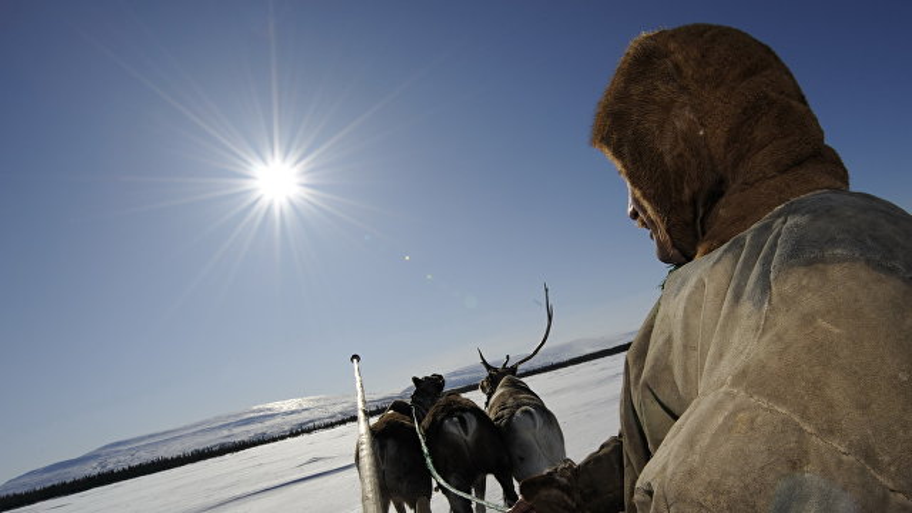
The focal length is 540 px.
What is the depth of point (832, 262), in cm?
82.7
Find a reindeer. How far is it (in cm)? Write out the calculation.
Position in the image: (523, 413)
Edge pixels: (533, 475), (545, 285)
Size in the image = √((545 − 533)² + (475 − 285)²) = 190 px
Real size ≈ 150.0 cm
Depth = focal length × real size / size in the image = 540 × 150.0 / 190 = 426.3 cm
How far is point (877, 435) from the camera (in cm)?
75.7
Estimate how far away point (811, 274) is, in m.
0.83
